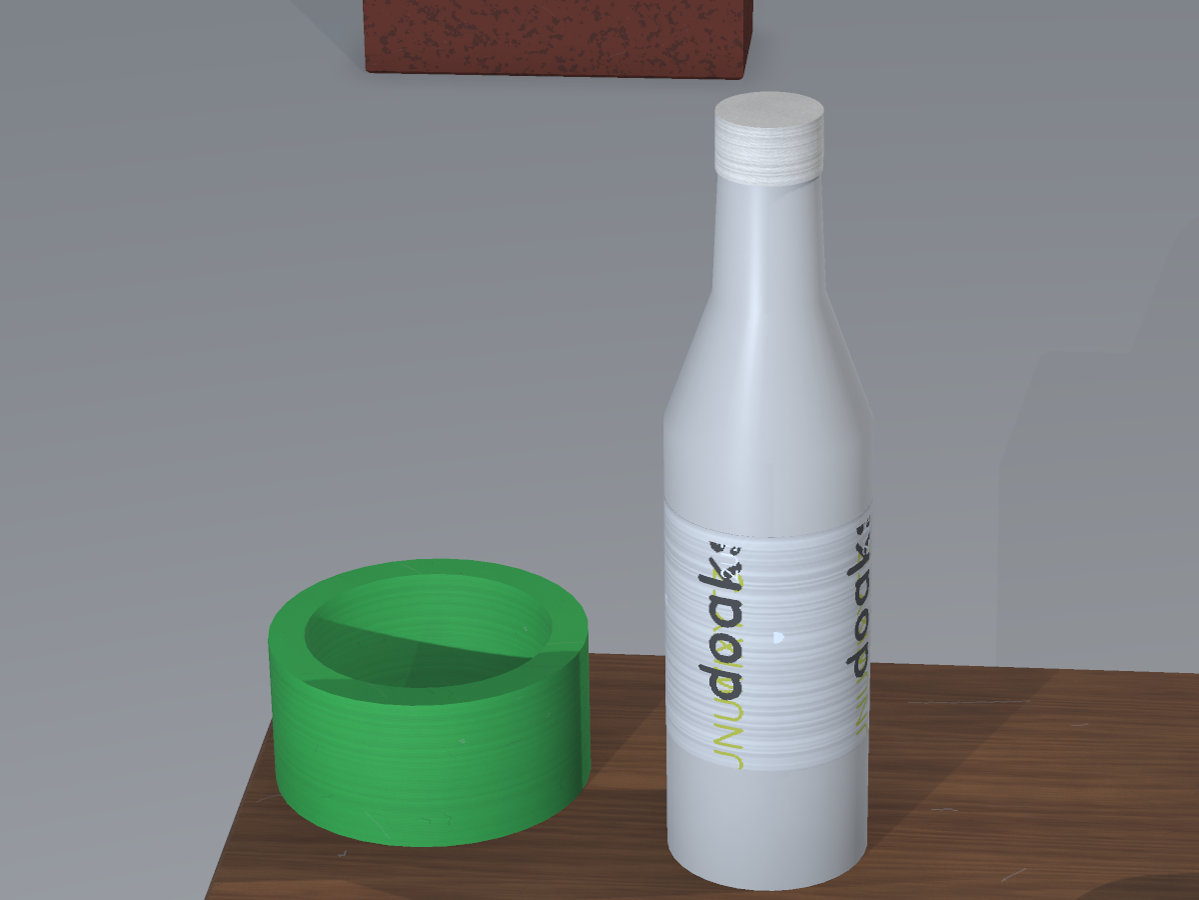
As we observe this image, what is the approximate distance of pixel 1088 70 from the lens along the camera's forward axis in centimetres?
389.0

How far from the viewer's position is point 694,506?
1.08 m

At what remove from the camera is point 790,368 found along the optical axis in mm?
1061

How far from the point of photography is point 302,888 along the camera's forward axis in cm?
112.6

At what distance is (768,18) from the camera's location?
4059mm

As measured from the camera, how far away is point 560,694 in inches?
45.22

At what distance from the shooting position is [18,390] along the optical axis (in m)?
3.19

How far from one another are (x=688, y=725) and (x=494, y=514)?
6.079 ft

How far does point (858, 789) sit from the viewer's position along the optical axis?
1124mm

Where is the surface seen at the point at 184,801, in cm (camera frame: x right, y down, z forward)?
(-27.8, 23.5, 256.2)

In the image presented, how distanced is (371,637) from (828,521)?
0.19 m

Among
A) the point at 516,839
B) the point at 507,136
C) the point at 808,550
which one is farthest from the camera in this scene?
the point at 507,136

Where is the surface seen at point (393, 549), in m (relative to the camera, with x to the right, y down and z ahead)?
(-0.157, 0.076, 2.907)

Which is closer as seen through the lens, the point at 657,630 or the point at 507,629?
the point at 507,629

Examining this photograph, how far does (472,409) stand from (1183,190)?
809mm

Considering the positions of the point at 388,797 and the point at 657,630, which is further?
the point at 657,630

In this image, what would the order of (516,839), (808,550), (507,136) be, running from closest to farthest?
1. (808,550)
2. (516,839)
3. (507,136)

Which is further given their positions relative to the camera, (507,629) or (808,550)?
(507,629)

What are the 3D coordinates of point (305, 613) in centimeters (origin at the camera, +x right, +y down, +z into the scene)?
(-9.1, 5.0, 118.2)

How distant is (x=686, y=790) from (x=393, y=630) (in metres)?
0.14

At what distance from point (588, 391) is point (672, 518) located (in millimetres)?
2083

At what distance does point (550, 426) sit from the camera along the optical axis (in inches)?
122.40

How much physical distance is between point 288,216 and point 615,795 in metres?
2.42
